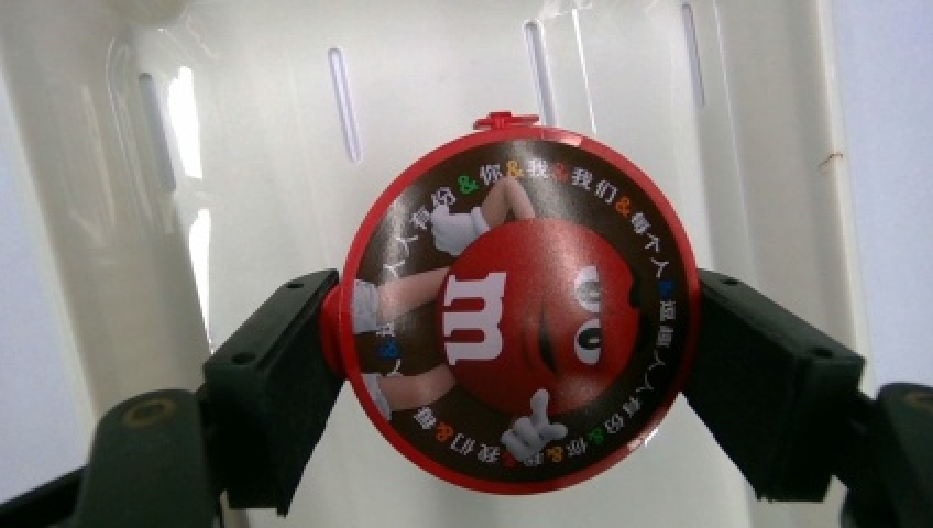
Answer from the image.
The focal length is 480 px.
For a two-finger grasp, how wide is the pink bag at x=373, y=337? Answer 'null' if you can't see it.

null

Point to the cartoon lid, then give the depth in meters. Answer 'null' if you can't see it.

x=511, y=331, 0.073 m

